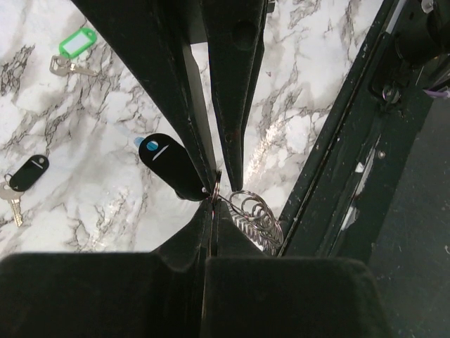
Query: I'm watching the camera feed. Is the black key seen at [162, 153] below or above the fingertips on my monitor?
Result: The black key seen at [162, 153] appears above the fingertips in the photo.
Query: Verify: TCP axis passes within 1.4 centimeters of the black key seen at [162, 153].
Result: nope
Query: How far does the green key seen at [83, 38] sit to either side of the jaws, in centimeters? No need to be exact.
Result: For the green key seen at [83, 38]: 17 centimeters to the left.
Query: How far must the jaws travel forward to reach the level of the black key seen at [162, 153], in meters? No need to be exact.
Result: Close to 0.03 meters.
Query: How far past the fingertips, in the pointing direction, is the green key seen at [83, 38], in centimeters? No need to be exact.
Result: The green key seen at [83, 38]: 26 centimeters.
